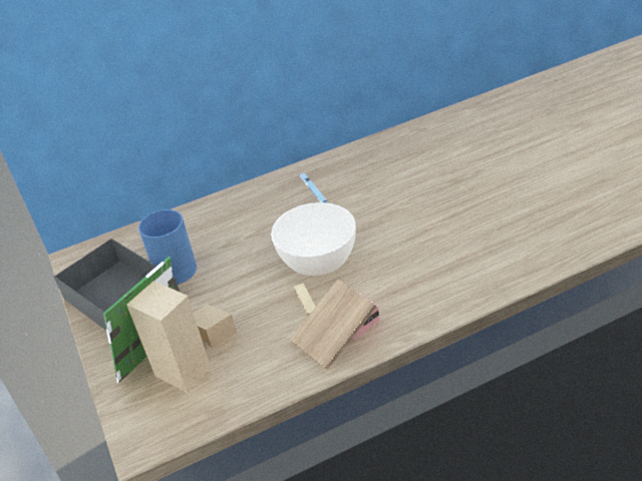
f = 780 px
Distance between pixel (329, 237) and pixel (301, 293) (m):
0.138 m
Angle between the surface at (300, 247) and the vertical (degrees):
89°
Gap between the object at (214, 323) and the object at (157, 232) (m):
0.072 m
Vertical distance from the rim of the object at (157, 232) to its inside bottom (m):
0.099 m
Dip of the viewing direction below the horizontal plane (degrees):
39°
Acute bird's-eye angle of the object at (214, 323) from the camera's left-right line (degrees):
52°
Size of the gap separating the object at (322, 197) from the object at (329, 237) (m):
0.077 m
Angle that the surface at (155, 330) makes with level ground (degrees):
90°
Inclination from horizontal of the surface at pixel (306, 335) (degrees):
26°
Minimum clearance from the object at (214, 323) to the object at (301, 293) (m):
0.107 m
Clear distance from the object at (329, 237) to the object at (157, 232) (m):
0.133 m
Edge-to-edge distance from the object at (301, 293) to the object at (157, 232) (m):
0.177 m
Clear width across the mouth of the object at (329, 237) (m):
0.130 m
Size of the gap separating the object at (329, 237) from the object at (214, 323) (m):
0.129 m
